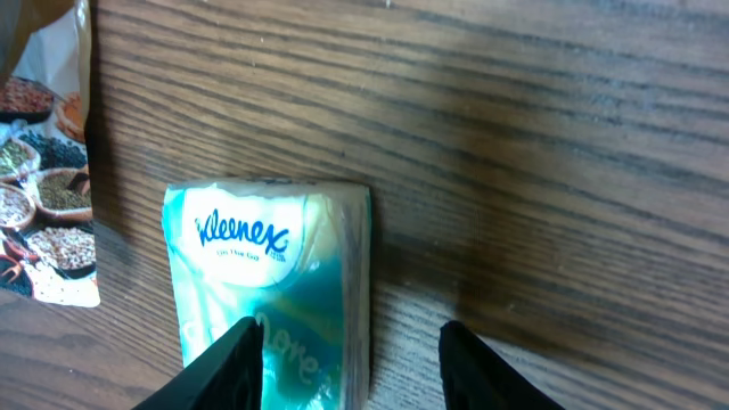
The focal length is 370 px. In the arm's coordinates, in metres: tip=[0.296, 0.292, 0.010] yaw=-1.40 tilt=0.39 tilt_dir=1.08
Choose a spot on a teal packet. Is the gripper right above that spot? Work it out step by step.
Teal packet: pixel (267, 238)
Where the gripper would land: (369, 323)
Error right in the picture ≈ -0.024 m
Error up in the picture ≈ 0.025 m
Picture right, in the arm's axes = (cos(yaw), sin(yaw)) = (cos(-1.40), sin(-1.40)) = (0.170, -0.985)
Picture up, in the arm's axes = (-sin(yaw), cos(yaw)) = (0.985, 0.170)
Move = error right · picture right + error up · picture up = -0.024 · (0.170, -0.985) + 0.025 · (0.985, 0.170) = (0.021, 0.028) m
New position = tip + move = (0.296, 0.292) + (0.021, 0.028) = (0.317, 0.320) m
Length of the move = √(0.021² + 0.028²) = 0.035 m
Lined up (within 0.02 m)? 0.035 ≥ 0.02, so no
